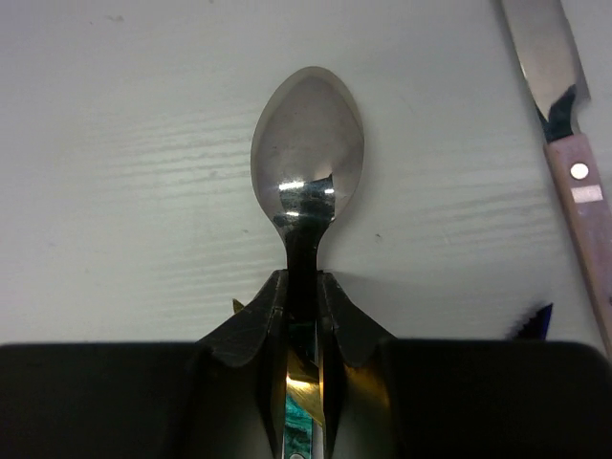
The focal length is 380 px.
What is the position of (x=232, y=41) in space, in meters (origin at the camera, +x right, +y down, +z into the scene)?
(-0.028, -0.074, 0.149)

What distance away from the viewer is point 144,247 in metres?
0.164

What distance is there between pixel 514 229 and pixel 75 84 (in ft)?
0.623

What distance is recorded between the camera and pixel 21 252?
17.6cm

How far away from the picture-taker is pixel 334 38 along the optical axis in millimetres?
142

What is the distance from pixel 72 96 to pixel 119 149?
33 millimetres

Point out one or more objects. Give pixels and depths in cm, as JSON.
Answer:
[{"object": "silver spoon", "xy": [307, 143], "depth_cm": 13.7}, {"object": "gold utensil", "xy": [303, 389], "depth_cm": 13.9}, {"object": "pinkish handle", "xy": [577, 186], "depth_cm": 12.7}]

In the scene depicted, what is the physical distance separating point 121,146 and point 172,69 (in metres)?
0.040

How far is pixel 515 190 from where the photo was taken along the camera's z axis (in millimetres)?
135

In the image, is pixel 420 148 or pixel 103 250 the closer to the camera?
pixel 420 148

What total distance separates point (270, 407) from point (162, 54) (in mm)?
143

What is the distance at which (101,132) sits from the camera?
0.163 meters

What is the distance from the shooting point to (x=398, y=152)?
5.56 inches

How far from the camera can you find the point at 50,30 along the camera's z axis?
16.3 centimetres

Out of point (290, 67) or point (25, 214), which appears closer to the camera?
point (290, 67)

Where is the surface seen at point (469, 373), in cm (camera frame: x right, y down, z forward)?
(1.4, 1.2, 3.1)

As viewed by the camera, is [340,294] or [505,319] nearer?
[340,294]

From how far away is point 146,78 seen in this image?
0.157m
